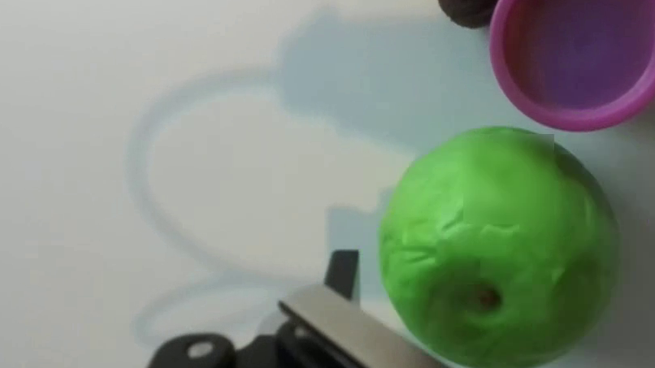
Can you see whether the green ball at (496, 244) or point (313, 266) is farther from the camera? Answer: point (313, 266)
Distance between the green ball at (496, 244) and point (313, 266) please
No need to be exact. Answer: 13 cm
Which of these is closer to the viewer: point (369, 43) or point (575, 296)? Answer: point (575, 296)
